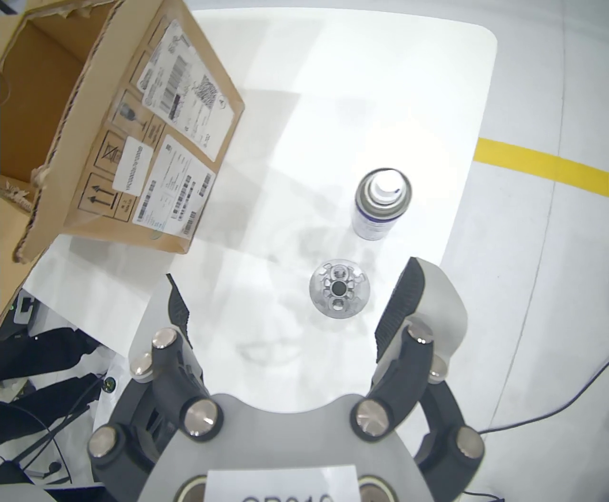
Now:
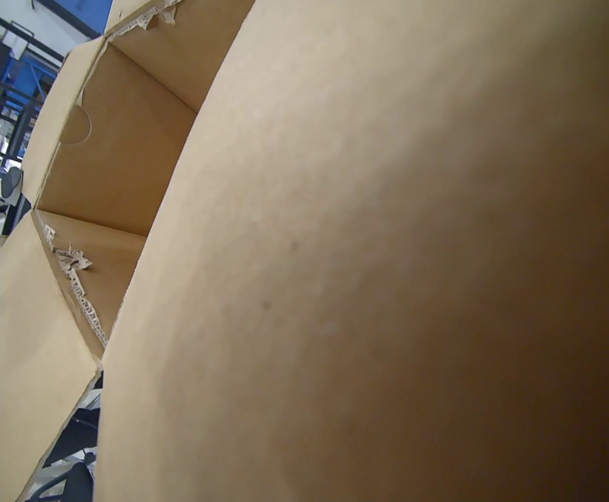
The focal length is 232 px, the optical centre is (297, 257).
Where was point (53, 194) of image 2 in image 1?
out of view
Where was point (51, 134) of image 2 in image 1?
out of view
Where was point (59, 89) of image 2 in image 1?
out of view
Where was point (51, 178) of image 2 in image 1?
out of view
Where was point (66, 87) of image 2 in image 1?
out of view
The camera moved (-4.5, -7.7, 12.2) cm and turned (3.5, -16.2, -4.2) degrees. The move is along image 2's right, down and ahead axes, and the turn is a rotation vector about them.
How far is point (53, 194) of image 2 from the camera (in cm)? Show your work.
In image 1: out of view, so can't triangulate
Depth by eye: about 26.8 cm
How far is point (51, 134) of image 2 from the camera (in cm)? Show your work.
In image 1: out of view, so can't triangulate
Depth by eye: about 26.3 cm
